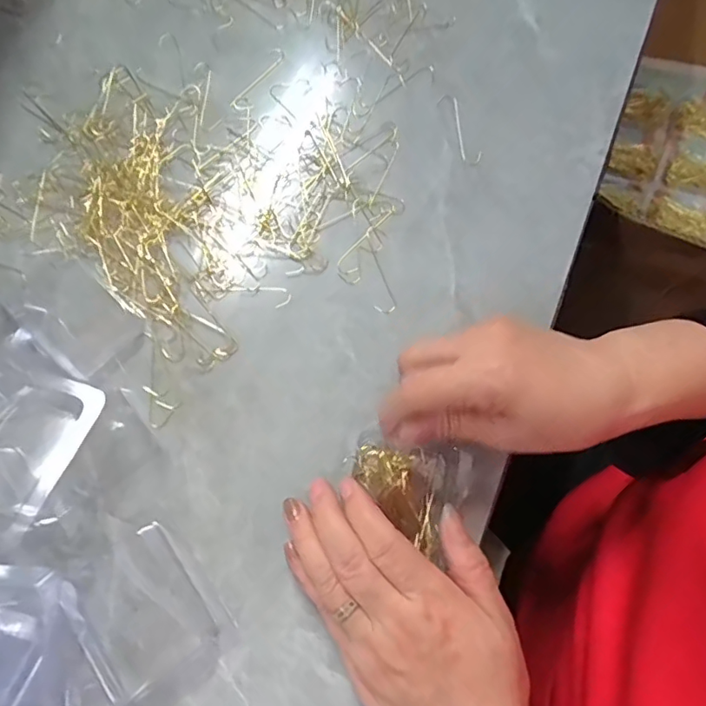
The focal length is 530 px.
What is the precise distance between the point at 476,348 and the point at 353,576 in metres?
0.125

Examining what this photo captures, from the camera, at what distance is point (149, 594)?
30.0cm

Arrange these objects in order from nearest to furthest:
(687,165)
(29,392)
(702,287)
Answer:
(29,392), (702,287), (687,165)

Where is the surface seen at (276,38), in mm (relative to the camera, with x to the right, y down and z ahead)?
(-61, -249, 419)

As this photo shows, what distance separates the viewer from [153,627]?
29.5 cm

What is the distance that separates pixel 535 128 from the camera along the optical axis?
40.1cm

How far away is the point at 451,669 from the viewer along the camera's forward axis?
25.0 centimetres

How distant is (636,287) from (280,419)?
39.9cm

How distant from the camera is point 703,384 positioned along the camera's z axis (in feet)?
0.907

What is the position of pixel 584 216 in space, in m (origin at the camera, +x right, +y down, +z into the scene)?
(0.157, -0.092, 0.362)

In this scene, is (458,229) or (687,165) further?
(687,165)

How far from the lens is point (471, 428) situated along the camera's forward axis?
0.272 m

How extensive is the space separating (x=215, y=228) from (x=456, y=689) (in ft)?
0.989

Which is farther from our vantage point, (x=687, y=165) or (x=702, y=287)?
(x=687, y=165)

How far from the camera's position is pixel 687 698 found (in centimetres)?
21.2

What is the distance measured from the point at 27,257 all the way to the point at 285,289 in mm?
179

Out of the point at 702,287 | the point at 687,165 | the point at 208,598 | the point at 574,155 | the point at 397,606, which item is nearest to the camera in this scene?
the point at 397,606

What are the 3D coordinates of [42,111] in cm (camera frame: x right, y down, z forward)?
(-23.5, -18.3, 40.0)

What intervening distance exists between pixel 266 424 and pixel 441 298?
139 mm

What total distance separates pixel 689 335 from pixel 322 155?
261 mm

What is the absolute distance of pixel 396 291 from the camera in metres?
0.353

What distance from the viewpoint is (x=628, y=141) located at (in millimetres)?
663

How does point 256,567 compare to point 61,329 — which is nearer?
point 256,567
